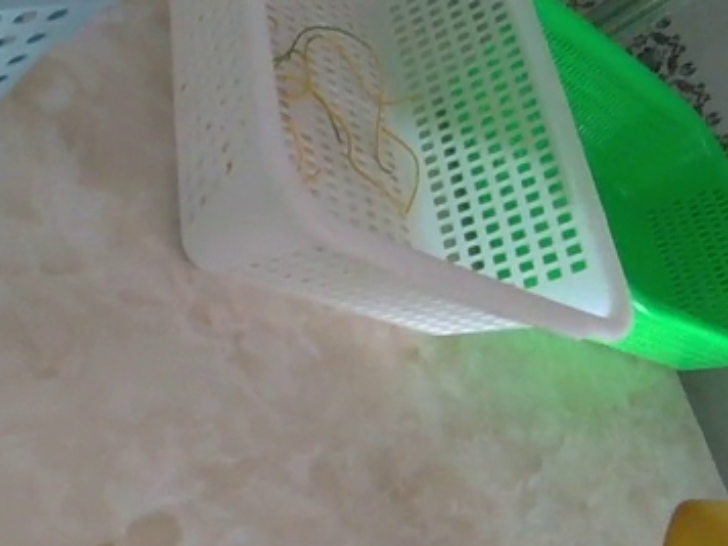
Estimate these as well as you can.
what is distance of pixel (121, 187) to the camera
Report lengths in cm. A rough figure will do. 36 cm
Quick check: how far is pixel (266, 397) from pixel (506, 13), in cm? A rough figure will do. 32 cm
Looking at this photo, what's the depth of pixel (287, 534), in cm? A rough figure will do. 35 cm
